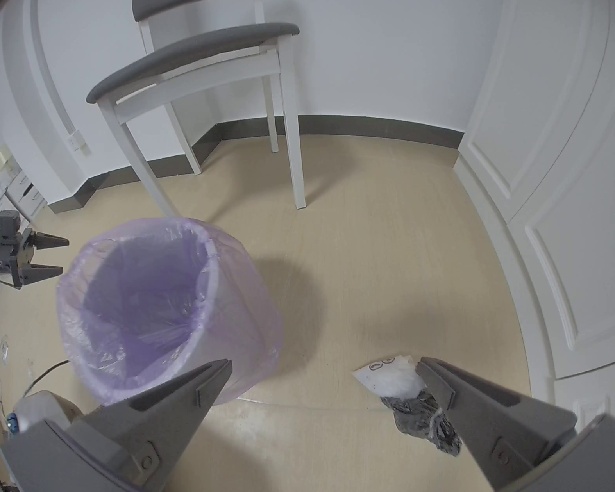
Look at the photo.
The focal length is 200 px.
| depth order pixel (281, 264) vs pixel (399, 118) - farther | Pixel (399, 118). |
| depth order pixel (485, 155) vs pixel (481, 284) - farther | Pixel (485, 155). |
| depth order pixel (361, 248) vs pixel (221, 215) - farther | Pixel (221, 215). |
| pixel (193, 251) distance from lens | 25 cm. |
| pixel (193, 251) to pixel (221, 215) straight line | 37 cm. |
